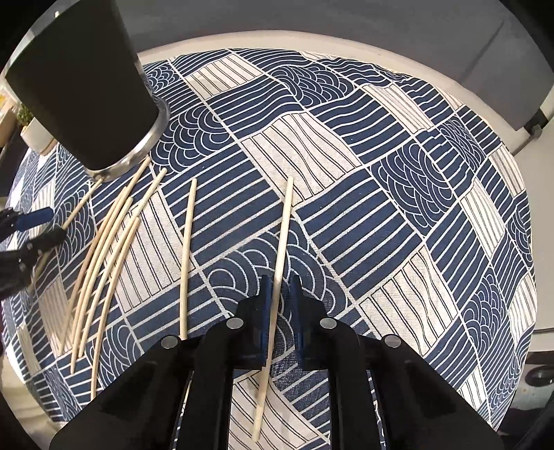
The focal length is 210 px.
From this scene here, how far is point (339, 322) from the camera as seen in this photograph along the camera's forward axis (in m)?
0.078

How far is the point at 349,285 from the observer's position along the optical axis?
0.130 metres

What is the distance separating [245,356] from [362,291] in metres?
0.092

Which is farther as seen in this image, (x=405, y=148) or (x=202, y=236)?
(x=405, y=148)

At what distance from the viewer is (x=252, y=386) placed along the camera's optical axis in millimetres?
110

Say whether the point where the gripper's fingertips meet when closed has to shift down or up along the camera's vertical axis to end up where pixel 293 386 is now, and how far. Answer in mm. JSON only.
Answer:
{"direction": "down", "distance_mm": 64}

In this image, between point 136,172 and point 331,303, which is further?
point 136,172

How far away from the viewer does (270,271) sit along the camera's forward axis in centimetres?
13.3

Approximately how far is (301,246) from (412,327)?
0.342 ft

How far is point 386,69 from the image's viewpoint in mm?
205

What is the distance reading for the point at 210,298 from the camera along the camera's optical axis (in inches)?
5.04

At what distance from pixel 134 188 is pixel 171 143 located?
53 mm

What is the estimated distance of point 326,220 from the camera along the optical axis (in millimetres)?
143

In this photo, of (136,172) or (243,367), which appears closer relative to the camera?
(243,367)

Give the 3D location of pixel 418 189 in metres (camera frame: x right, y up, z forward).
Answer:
(0.122, 0.035, 0.151)

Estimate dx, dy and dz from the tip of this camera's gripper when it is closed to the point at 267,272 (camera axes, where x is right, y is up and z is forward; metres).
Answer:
(-0.007, 0.010, 0.004)

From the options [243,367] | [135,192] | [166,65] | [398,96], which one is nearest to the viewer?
[243,367]

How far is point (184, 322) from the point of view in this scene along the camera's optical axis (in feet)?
0.400

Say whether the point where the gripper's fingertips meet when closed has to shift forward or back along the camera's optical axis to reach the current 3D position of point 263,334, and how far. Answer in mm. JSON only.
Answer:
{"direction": "back", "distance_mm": 53}

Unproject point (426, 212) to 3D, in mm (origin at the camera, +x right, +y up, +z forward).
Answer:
(125, 15, 146)

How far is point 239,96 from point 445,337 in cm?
28.9

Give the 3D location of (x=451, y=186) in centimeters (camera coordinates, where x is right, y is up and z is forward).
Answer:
(17.2, 4.4, 15.3)

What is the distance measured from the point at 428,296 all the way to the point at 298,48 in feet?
1.079

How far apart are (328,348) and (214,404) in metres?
0.045

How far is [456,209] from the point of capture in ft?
0.481

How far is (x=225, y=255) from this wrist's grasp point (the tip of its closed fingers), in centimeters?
4.0

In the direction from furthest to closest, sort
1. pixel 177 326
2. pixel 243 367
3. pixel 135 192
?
1. pixel 135 192
2. pixel 177 326
3. pixel 243 367
